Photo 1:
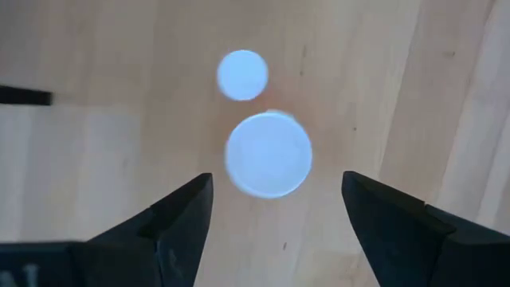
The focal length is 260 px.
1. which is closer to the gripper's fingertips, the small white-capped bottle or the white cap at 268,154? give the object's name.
The white cap.
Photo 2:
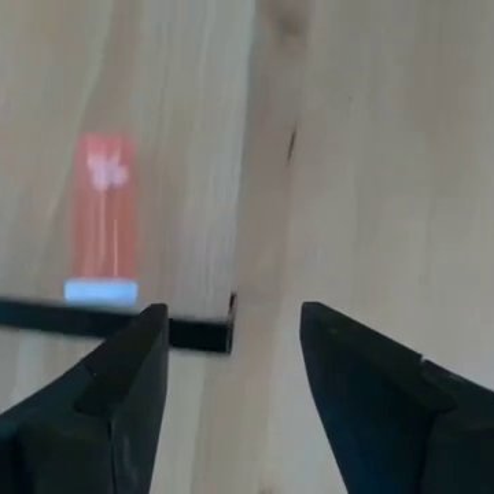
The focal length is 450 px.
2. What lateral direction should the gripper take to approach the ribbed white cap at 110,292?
Left.
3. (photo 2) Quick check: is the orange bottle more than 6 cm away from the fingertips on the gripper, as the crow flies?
Yes.
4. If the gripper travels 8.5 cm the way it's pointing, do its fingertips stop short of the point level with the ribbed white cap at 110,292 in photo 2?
No.
